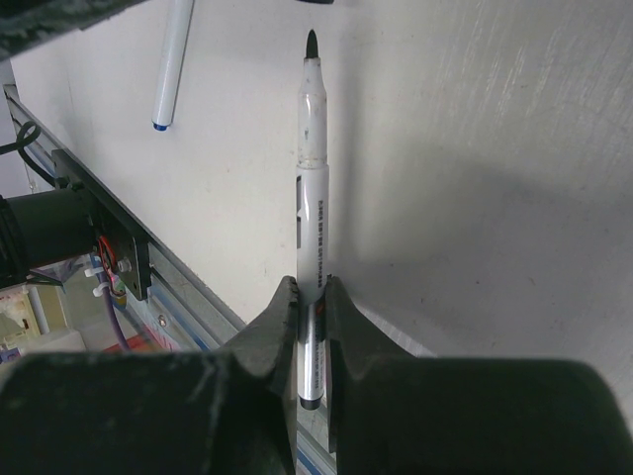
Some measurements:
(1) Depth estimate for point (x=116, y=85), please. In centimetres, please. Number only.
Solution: 24.9
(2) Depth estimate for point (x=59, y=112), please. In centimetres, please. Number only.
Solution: 35.9
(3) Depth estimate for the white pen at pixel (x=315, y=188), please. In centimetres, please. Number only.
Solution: 11.4
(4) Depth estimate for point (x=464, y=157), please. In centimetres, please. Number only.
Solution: 10.2
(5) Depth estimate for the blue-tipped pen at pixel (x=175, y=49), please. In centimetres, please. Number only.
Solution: 17.6
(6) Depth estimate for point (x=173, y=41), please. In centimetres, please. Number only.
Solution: 17.4
